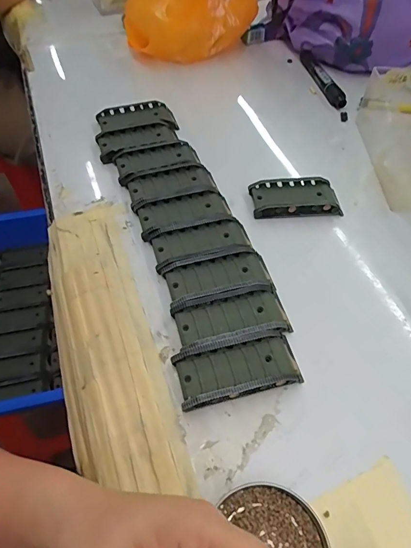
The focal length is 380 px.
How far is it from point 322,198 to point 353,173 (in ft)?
0.27

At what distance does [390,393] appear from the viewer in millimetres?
307

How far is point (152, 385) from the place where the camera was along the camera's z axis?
0.30 metres

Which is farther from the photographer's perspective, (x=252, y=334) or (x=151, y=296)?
(x=151, y=296)

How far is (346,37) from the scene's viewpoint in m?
0.56

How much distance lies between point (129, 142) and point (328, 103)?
0.29 meters

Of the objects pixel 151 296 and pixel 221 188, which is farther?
pixel 221 188

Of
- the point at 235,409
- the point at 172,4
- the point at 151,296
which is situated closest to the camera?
the point at 235,409

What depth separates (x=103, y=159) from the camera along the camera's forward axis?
0.45 m

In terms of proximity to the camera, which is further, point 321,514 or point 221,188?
point 221,188

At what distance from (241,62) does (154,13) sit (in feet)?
0.49

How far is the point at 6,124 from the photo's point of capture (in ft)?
2.94

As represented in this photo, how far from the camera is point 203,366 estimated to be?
301mm

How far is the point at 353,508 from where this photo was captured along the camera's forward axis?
10.14 inches

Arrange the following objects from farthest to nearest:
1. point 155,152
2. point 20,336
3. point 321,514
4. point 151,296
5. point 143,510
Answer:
point 20,336 > point 155,152 > point 151,296 > point 321,514 > point 143,510

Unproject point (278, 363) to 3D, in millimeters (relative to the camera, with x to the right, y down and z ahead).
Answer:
(58, 71, 304)

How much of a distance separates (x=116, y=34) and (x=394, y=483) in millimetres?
751

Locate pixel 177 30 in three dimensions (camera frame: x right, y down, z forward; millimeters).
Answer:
(-40, -351, 559)

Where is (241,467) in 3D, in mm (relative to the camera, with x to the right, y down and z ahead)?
(25, 137, 271)

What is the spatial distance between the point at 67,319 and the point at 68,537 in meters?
0.18

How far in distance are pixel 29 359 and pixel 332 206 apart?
1.652 ft

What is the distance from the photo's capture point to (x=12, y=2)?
28.17 inches

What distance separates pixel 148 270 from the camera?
1.216 feet
